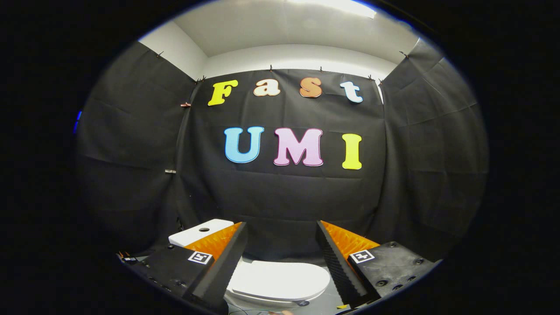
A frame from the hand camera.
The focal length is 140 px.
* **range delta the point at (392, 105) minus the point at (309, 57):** -0.337m
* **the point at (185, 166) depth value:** 1.038m
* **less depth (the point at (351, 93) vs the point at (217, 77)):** the point at (351, 93)
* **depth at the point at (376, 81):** 1.061m
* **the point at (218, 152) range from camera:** 1.051m
